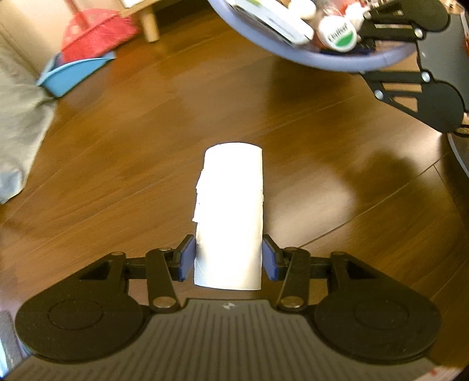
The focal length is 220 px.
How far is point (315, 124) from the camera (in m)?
0.238
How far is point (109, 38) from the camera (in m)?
0.440
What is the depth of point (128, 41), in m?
0.484
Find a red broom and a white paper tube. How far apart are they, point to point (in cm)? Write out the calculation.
Red broom: at (93, 32), depth ≈ 40.9 cm
White paper tube: at (230, 199), depth ≈ 13.5 cm
Difference across the image ≈ 61.9 cm
Depth difference = 40.9 − 13.5 = 27.4 cm
Straight-line distance = √(difference across the image² + depth difference²) = √(61.9² + 27.4²) = 67.7 cm
